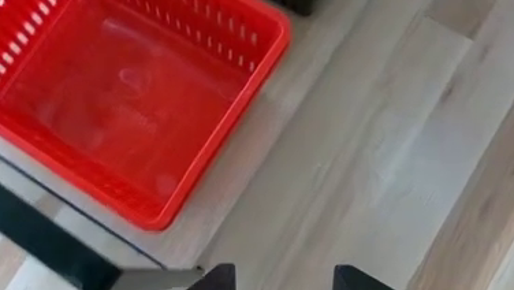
Which side of the image, right or left, is farther from the red basket near (104, 56)?
A: right B: left
A
Suppose another picture is butted against this photo's right edge. Is the red basket near (104, 56) nearer that shared border than the opposite edge?
A: no B: yes
A
